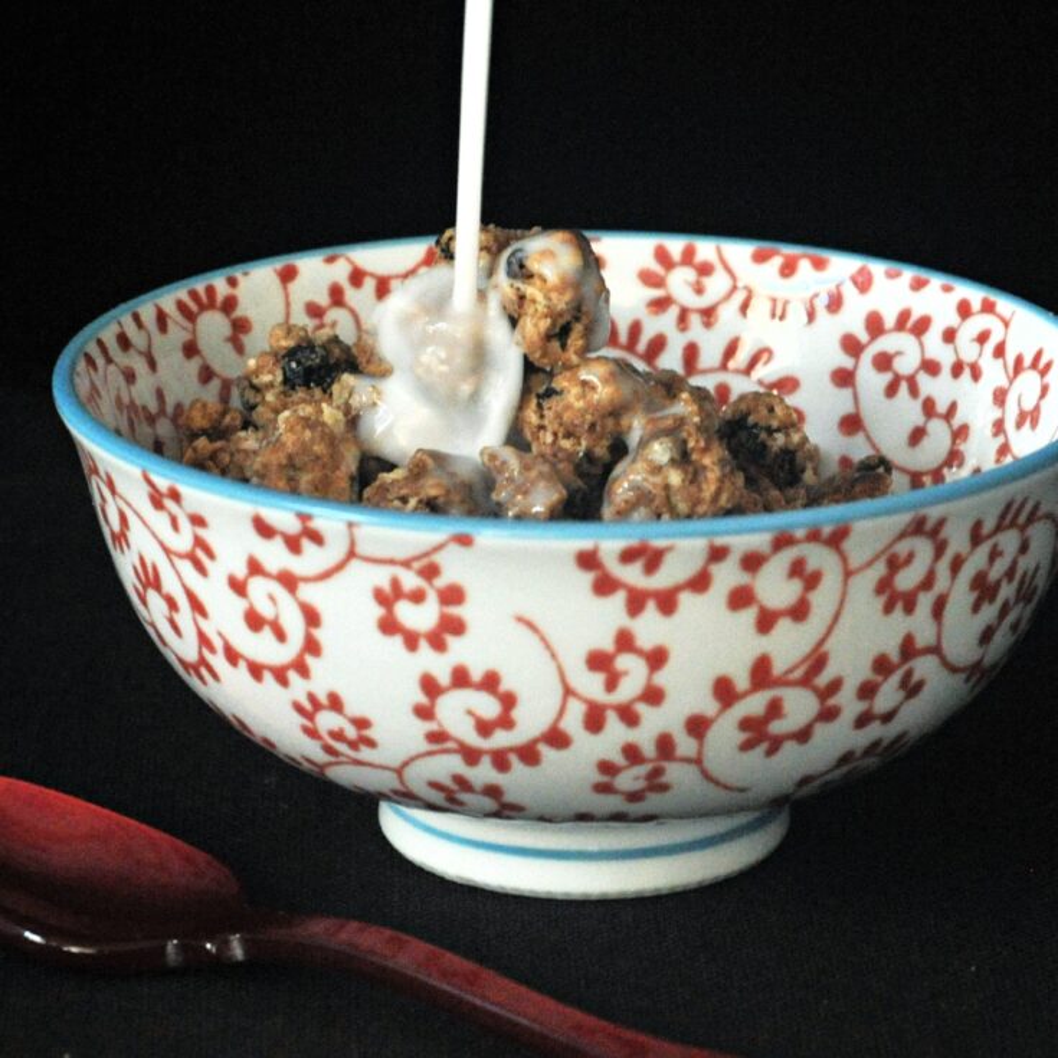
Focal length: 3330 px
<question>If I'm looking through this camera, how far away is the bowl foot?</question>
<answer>19.2 inches</answer>
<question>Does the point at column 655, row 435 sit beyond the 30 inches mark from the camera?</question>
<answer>no</answer>
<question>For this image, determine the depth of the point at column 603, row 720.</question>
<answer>17.9 inches</answer>
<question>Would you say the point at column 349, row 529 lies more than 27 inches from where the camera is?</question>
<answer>no</answer>
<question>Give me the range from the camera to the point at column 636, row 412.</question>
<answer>19.6 inches</answer>
